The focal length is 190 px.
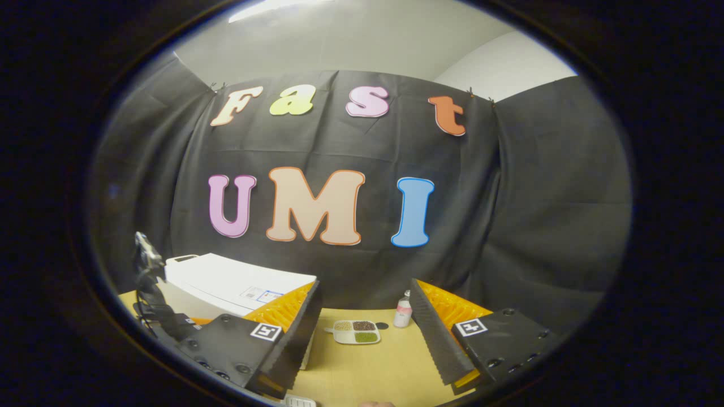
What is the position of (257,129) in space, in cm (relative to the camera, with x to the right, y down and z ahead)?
(-47.4, -40.0, 63.7)

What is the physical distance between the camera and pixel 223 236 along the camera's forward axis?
619mm

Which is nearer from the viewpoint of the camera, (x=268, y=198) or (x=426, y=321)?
(x=426, y=321)

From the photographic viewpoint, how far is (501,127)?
634 mm

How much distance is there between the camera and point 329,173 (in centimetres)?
67.3

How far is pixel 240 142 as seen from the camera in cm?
62.3

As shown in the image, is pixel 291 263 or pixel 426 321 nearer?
pixel 426 321

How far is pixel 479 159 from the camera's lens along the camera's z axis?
0.671m

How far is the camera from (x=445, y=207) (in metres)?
0.709

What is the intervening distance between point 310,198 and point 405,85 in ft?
2.565

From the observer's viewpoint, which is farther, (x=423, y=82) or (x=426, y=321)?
(x=423, y=82)

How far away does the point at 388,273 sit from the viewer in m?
0.711

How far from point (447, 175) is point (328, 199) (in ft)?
1.673

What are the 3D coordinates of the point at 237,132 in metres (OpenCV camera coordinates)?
(-0.583, -0.399, 0.617)

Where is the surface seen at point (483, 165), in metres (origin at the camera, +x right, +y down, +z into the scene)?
(0.546, -0.216, 0.661)

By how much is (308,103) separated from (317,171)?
1.276 ft

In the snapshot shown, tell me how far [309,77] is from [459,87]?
103.9 centimetres

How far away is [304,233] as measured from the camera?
66.4 centimetres

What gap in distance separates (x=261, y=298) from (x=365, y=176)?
0.578m

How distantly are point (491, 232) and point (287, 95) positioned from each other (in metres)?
1.223

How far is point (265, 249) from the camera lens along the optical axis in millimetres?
651
